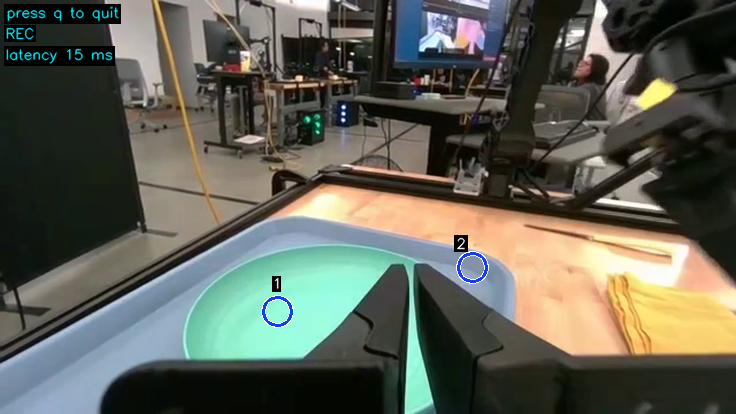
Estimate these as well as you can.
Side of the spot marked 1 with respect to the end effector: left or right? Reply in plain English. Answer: With respect to the fingers, the spot marked 1 is located on the left.
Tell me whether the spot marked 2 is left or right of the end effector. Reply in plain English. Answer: To line up with the spot marked 2, the gripper must shift right.
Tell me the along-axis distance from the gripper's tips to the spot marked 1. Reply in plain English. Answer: Along the gripper's pointing direction, the spot marked 1 lies ahead of the fingertips by 23.5 centimeters.
